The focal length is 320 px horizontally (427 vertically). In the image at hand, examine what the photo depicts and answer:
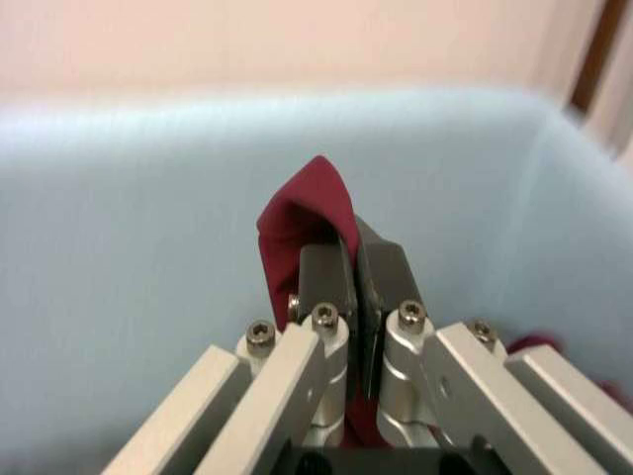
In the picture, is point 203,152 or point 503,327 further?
point 503,327

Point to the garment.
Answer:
(307,212)

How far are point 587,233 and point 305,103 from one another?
52.5 cm

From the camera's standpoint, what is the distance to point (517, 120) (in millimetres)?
591

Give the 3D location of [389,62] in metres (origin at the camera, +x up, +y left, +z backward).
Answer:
(0.258, -0.150, -0.614)

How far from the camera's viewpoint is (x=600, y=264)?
54.6 cm

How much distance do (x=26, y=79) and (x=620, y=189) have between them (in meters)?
0.92

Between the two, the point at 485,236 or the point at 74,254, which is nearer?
the point at 74,254

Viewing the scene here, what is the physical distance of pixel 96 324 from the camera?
452mm

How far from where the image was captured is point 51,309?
1.398 feet

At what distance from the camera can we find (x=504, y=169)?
0.61 meters

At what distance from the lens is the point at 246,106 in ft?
1.59

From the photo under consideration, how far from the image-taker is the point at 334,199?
12.7cm

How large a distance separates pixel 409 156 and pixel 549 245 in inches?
12.88

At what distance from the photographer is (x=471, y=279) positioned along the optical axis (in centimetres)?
68.5

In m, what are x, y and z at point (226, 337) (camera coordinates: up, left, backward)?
(-0.121, 0.142, -0.530)

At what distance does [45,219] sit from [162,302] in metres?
0.16
